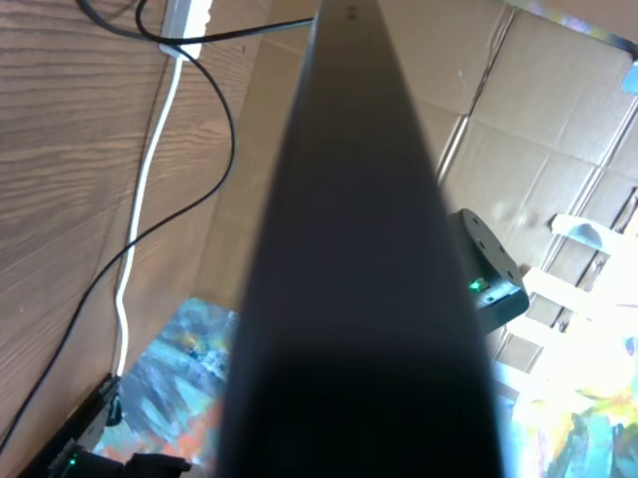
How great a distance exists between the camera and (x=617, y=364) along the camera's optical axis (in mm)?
1019

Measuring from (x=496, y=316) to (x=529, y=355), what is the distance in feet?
2.908

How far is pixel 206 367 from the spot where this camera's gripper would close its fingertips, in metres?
1.094

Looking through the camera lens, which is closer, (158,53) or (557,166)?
(158,53)

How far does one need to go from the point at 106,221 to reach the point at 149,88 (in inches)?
5.76

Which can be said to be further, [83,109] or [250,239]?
[250,239]

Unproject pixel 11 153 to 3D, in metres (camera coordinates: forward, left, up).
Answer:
(0.282, 0.203, 0.057)

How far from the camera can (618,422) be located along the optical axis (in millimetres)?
1069

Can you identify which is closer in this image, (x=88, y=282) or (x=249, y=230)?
(x=88, y=282)

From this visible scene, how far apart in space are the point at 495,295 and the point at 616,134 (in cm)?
81.1

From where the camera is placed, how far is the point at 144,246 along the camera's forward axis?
59.8 cm

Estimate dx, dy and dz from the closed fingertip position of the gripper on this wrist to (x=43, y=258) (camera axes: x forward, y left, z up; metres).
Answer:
(0.265, 0.230, 0.018)

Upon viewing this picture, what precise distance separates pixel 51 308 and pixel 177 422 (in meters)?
0.884

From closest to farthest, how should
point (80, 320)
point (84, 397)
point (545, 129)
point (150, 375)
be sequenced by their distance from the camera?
point (80, 320), point (84, 397), point (545, 129), point (150, 375)

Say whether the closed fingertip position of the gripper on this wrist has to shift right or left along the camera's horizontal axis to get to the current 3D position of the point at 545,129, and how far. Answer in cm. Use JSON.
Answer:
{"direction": "right", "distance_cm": 45.4}

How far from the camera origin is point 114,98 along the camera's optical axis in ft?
1.265

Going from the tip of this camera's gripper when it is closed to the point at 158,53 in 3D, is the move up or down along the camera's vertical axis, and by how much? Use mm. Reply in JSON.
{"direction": "up", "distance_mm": 224}

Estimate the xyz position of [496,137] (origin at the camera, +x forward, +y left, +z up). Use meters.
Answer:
(0.870, -0.358, 0.205)

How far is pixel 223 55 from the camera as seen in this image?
666 mm

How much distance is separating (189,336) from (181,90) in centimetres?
71.3

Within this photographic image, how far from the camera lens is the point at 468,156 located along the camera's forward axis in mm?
884

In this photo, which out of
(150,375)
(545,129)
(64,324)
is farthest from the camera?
(150,375)

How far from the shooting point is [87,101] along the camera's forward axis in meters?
0.346

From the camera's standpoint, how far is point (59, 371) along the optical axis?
1.512 feet

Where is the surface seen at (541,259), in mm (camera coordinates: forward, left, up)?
(944, -489, -45)

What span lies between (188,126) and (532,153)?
2.213ft

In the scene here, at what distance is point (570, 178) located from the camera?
88.5 centimetres
